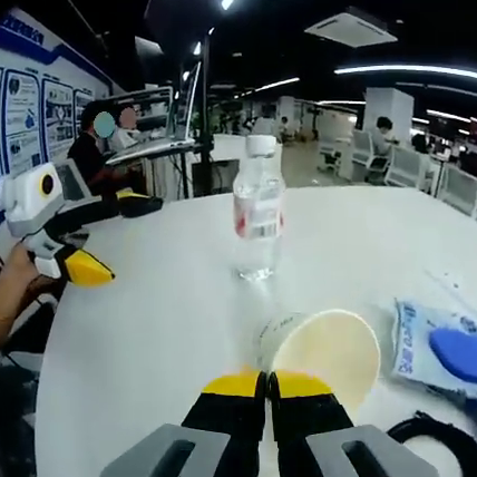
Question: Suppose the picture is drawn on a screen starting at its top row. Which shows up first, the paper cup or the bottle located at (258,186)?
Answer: the bottle

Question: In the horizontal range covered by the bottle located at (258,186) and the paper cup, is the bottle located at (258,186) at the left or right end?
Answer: left

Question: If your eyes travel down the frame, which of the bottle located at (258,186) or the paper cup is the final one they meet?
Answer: the paper cup

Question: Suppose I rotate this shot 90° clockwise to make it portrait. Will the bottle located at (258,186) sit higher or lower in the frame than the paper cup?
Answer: higher

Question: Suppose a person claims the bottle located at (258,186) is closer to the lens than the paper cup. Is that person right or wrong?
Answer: wrong

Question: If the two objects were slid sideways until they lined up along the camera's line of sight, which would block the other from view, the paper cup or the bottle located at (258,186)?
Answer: the paper cup

